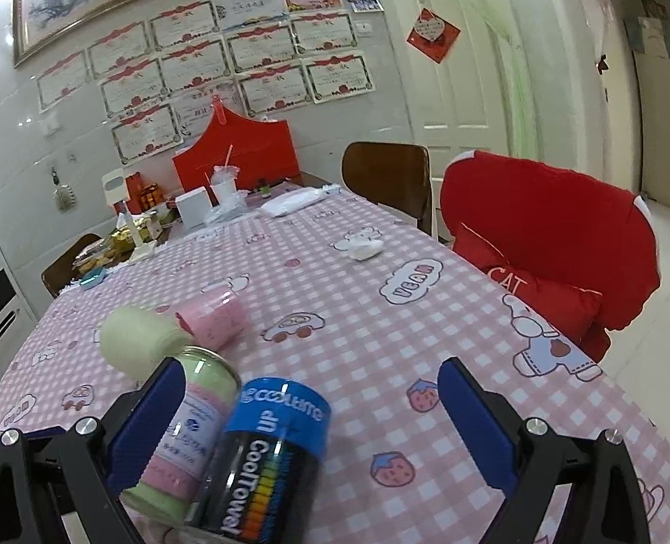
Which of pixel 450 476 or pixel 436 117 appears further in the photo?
pixel 436 117

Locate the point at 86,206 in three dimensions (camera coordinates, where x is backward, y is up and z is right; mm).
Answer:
(-1002, 276, -1027)

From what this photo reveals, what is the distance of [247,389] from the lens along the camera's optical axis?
187 millimetres

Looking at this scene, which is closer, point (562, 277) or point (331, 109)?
point (562, 277)

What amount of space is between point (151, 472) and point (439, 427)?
193 millimetres

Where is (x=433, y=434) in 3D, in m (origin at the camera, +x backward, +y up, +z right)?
(-0.196, -0.114, 0.071)

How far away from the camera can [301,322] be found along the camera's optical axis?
0.342 m

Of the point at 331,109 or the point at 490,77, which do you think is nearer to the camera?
the point at 331,109

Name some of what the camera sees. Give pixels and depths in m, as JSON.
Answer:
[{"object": "red-covered chair", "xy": [548, 240], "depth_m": 0.425}, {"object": "drink cup", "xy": [222, 189], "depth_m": 0.821}]

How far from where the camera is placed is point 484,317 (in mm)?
285

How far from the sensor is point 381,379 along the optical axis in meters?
0.253

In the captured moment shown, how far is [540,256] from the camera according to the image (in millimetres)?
445

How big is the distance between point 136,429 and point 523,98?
218.2 cm

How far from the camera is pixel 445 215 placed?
0.627 meters

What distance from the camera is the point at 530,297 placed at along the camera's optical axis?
1.409 ft

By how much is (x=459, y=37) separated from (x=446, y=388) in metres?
2.276

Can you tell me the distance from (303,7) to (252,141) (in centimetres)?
68.4

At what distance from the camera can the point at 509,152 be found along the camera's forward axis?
5.861ft
